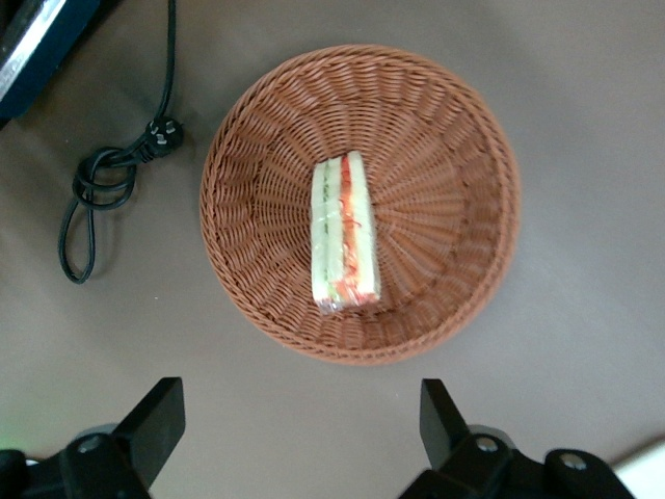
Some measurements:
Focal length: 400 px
[request] Let's figure out how wide the basket is. Tell me briefly.
[reply] About 29.3 cm across.
[request] What's the depth to the sandwich? Tell me briefly.
[reply] Around 33.5 cm.
